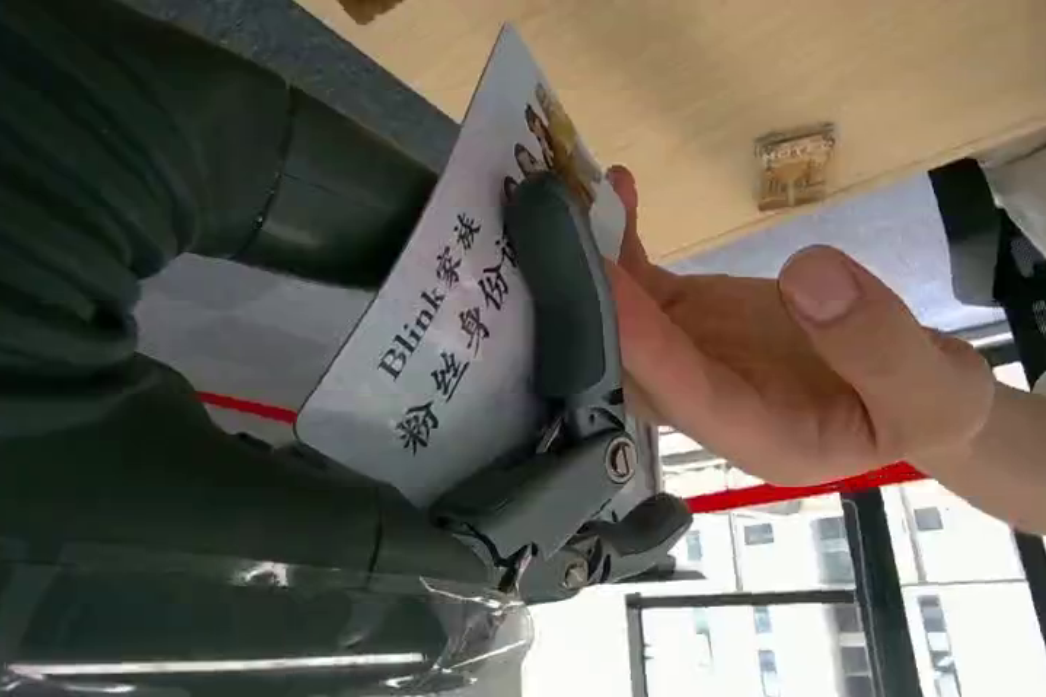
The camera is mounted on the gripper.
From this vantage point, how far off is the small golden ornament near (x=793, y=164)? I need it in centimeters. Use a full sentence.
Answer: Relative to the camera, the small golden ornament near (x=793, y=164) sits at a depth of 46.7 cm.
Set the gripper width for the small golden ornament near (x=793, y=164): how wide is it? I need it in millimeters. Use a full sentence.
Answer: The breadth of the small golden ornament near (x=793, y=164) is about 50 mm.
